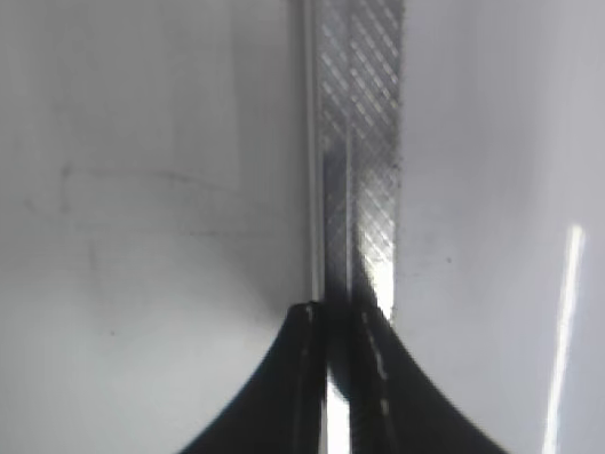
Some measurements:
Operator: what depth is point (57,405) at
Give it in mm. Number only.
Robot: 126
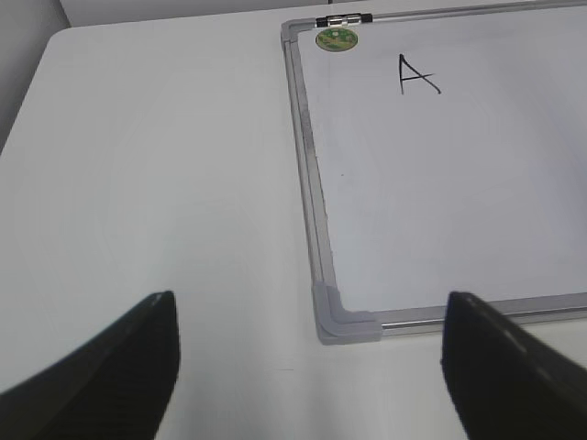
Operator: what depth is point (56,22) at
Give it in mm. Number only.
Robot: 689
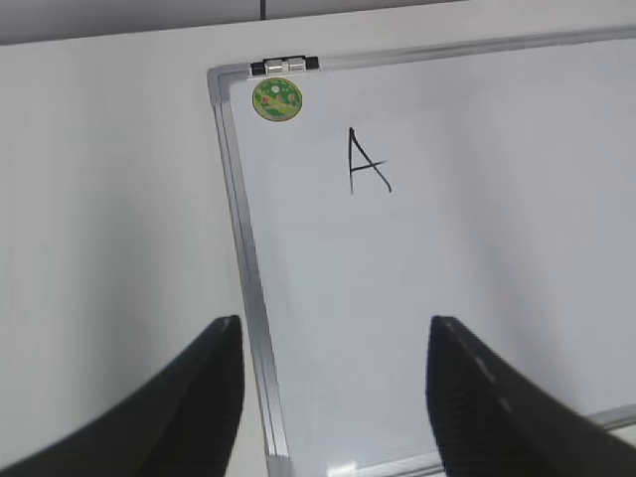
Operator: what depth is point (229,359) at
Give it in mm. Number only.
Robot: 104
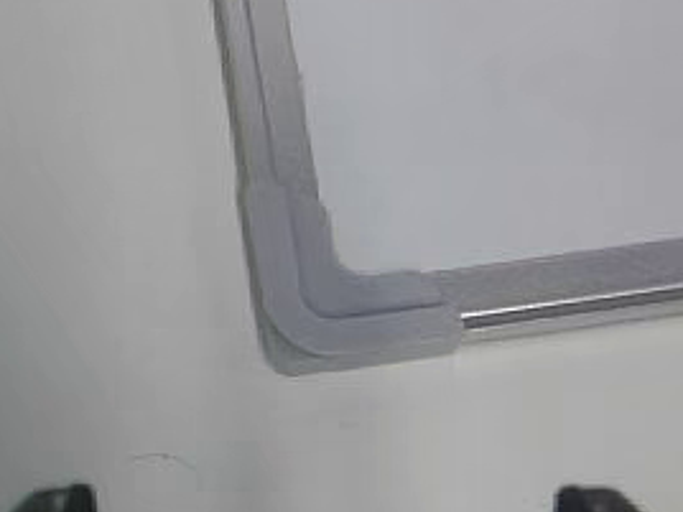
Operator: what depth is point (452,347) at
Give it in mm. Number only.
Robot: 317
